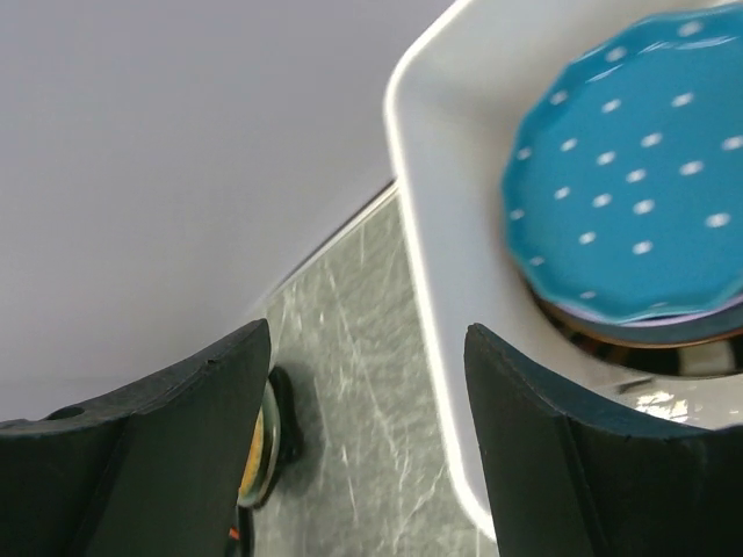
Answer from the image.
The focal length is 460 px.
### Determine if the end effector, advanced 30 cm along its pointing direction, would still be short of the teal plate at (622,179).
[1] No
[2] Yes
[1] No

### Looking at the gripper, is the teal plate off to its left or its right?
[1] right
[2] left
[1] right

